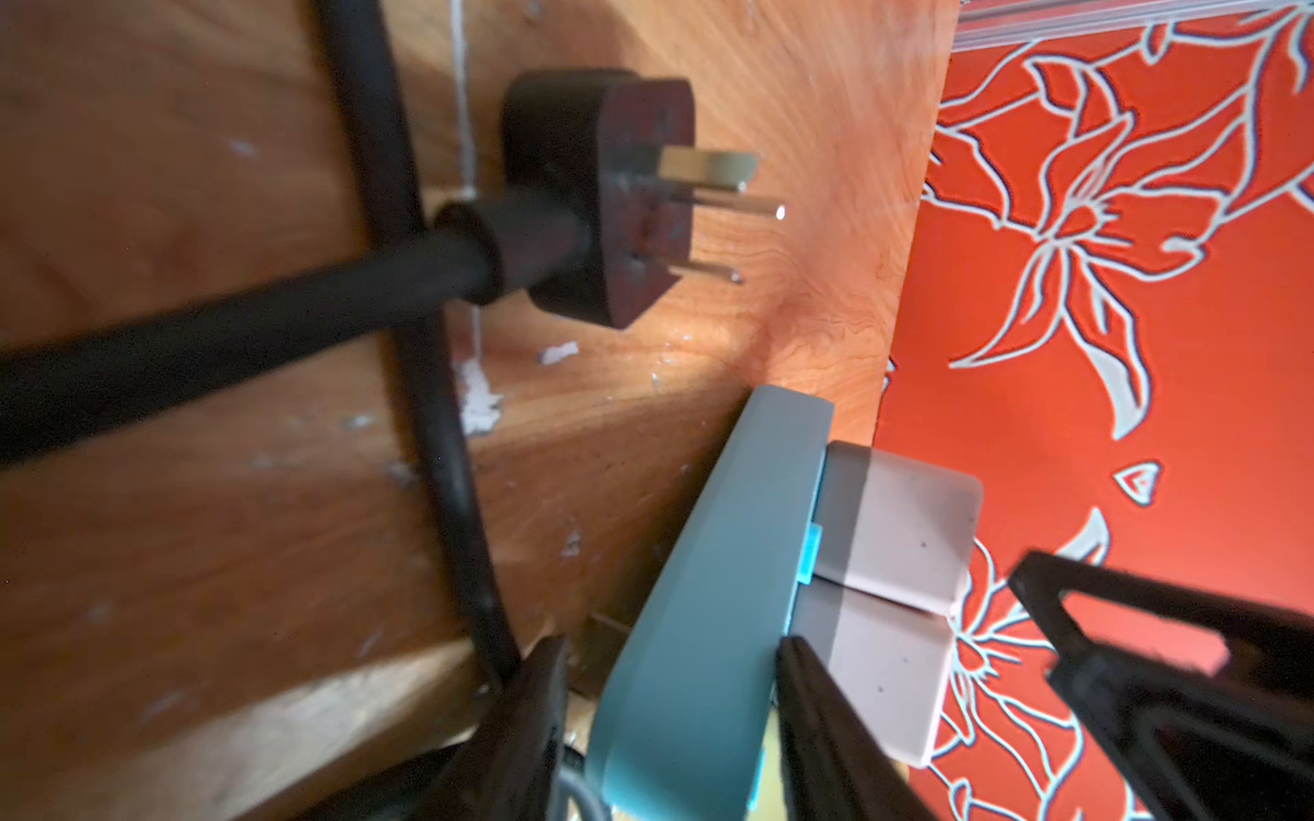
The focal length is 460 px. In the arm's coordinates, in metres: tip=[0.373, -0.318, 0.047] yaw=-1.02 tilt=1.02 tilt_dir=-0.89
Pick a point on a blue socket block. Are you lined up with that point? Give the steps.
Blue socket block: pixel (697, 639)
Going straight down, the gripper lands at: (663, 658)
Gap right in the image ≈ 0.003 m
Gap up in the image ≈ 0.005 m
Image right, in the arm's axes = (cos(yaw), sin(yaw)) = (cos(-1.02), sin(-1.02)) = (0.523, -0.852)
Image up, in the arm's axes = (-sin(yaw), cos(yaw)) = (0.852, 0.523)
Move = gap right × image right + gap up × image up = 0.003 × (0.523, -0.852) + 0.005 × (0.852, 0.523) = (0.006, 0.000) m
Target = tip + move = (0.373, -0.318) + (0.006, 0.000) = (0.379, -0.318) m
Length of the move = √(0.006² + 0.000²) = 0.006 m
Lined up (within 0.02 m)? 0.006 < 0.02, so yes
